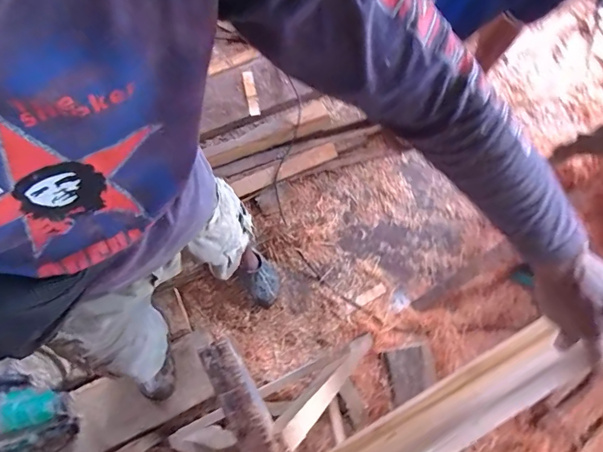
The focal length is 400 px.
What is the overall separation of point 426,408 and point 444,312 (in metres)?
0.95

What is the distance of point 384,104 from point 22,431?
1.37 meters

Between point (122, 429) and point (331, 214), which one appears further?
point (331, 214)

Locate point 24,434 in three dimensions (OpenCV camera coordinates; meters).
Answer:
(-0.790, 0.594, 1.142)

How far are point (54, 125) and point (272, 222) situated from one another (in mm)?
1204

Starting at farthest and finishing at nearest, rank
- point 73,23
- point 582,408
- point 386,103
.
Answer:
point 582,408 → point 386,103 → point 73,23

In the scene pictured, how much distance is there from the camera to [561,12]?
1853 mm

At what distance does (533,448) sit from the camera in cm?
131.1

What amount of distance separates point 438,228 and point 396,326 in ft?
1.34

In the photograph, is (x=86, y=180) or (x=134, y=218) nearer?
(x=86, y=180)

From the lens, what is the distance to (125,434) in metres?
1.21

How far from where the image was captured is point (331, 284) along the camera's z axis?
146.0cm

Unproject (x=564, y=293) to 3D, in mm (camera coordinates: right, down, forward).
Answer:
(283, 73, 431)

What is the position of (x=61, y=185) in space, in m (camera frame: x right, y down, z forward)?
(-0.212, -0.036, 0.355)

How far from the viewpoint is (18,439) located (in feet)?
3.70

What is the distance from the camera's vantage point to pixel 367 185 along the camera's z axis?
5.149 ft

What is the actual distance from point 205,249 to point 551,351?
21.68 inches

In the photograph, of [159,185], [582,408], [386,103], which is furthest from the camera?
[582,408]

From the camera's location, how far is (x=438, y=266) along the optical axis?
1496 millimetres

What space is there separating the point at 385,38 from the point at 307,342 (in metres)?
1.22

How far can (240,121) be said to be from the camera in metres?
1.52

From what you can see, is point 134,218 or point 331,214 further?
point 331,214

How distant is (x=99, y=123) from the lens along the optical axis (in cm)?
30.8
